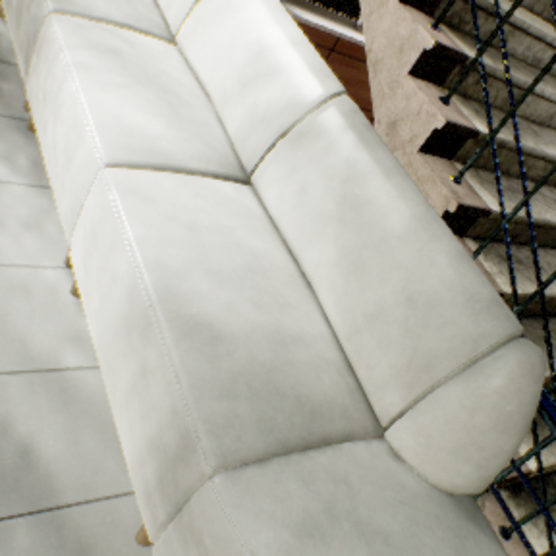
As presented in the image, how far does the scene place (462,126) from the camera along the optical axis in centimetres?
242

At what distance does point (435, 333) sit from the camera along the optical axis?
183 cm

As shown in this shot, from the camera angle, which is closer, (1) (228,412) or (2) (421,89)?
(1) (228,412)

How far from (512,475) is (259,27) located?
211cm

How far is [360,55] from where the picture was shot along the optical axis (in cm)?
618

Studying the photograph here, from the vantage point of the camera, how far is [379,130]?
2646 millimetres

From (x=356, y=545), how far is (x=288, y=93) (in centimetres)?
171

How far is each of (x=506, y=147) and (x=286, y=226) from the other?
1.08m

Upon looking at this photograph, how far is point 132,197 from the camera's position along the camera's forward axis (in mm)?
2146

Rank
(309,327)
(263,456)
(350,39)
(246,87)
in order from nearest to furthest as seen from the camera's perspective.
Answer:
(263,456) → (309,327) → (246,87) → (350,39)

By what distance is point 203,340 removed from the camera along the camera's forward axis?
1822mm

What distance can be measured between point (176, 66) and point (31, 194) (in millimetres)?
876

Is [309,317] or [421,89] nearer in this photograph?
[309,317]

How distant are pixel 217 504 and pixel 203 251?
2.75ft

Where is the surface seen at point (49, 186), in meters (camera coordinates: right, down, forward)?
(-1.03, -0.42, 2.91)

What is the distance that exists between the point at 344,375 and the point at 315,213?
0.60m

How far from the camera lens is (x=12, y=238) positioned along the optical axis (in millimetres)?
2595

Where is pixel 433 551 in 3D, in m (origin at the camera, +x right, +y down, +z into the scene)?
(0.42, 0.73, 1.63)

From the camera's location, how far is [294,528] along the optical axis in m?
1.52

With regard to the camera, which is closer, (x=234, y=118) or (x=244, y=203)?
(x=244, y=203)

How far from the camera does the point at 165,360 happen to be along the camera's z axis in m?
1.77

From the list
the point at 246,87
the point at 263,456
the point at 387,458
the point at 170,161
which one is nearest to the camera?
the point at 263,456

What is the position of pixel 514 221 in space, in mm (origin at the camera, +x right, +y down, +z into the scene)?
(1013, -243, 2551)
